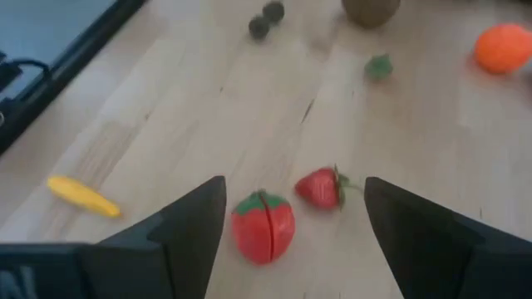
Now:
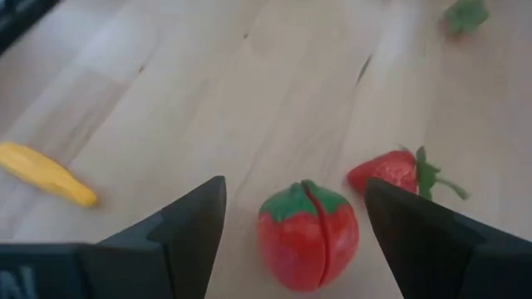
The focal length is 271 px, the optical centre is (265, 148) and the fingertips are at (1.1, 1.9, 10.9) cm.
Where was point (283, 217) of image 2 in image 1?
[246, 213]
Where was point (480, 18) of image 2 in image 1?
[389, 69]
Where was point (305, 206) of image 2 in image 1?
[257, 204]
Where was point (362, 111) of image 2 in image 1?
[307, 139]
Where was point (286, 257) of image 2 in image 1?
[246, 238]
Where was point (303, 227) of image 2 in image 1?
[256, 218]
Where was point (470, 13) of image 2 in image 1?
[382, 66]
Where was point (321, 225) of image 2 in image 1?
[267, 216]
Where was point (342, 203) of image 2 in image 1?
[282, 203]
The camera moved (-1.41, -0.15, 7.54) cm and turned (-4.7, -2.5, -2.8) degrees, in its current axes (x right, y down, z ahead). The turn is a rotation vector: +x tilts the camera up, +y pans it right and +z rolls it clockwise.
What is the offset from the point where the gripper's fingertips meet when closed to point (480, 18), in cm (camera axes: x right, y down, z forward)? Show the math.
Same point in image 1: (389, 69)
Lens distortion: small
Corrected for the turn = (389, 69) rotated by (4.7, 2.5, 2.8) degrees = (412, 49)
Disparity in x = 412 - 480 = -68 px
Pixels from centre = 412 - 265 = 147 px
Depth = (focal length × move right - pixels from centre × move ahead) / disparity = (271 × (-1.41) - 147 × 7.54) / (-68) = (-382.11 - 1108.38) / (-68) = -1490.49 / (-68) = 21.9 cm
Right of the camera ≈ 17.6 cm
Down from the camera ≈ -10.6 cm
From the fingertips = (right, down, depth) - fingertips = (17.6, -10.6, 21.9) - (1.1, 1.9, 10.9) = (16.5, -12.5, 11.0) cm
Between the fingers? no
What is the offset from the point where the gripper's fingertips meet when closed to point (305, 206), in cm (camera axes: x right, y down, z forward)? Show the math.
Same point in image 1: (257, 204)
Lens distortion: small
Corrected for the turn = (257, 204) rotated by (4.7, 2.5, 2.8) degrees = (267, 181)
Disparity in x = 267 - 305 = -38 px
Pixels from centre = 267 - 265 = 2 px
Depth = (focal length × move right - pixels from centre × move ahead) / disparity = (271 × (-1.41) - 2 × 7.54) / (-38) = (-382.11 - 15.08) / (-38) = -397.19 / (-38) = 10.5 cm
Right of the camera = (x - centre x) × depth / focal length = (305 - 265) × 10.5 / 271 = 1.5 cm
Down from the camera = (y - centre y) × depth / focal length = (206 - 148) × 10.5 / 271 = 2.2 cm
From the fingertips = (right, down, depth) - fingertips = (1.5, 2.2, 10.5) - (1.1, 1.9, 10.9) = (0.4, 0.3, -0.4) cm
Between the fingers? yes
